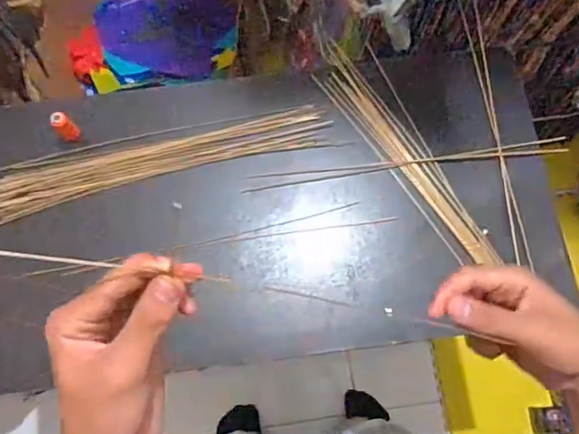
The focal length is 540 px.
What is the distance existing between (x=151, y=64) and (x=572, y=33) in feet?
3.180

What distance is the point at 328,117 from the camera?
76.5cm

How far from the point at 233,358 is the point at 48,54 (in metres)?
1.019

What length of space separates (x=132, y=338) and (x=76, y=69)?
1.268 m

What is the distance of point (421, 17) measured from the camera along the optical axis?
0.871m

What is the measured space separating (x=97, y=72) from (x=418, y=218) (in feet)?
3.286

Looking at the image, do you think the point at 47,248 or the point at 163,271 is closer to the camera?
the point at 163,271

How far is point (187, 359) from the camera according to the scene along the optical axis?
66.8cm

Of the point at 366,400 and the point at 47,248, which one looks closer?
the point at 47,248

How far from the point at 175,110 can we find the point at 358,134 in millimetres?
847

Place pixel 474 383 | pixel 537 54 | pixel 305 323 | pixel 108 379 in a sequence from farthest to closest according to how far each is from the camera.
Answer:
1. pixel 474 383
2. pixel 537 54
3. pixel 305 323
4. pixel 108 379

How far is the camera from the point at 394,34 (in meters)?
0.821

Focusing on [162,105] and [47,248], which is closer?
[47,248]

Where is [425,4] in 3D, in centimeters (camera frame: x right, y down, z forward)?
(21.4, -33.4, 85.6)

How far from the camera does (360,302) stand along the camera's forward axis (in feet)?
2.302

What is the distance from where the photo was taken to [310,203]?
74.3 cm

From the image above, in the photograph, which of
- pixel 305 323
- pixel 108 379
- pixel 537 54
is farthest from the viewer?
pixel 537 54

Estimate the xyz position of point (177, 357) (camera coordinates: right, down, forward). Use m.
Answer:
(-0.138, 0.173, 0.664)

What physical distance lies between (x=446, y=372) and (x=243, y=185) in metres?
0.884

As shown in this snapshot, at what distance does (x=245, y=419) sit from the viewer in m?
1.329

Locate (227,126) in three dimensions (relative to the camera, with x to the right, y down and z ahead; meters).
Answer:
(-0.086, -0.126, 0.754)

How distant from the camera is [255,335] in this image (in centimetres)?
69.2

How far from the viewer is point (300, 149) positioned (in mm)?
755
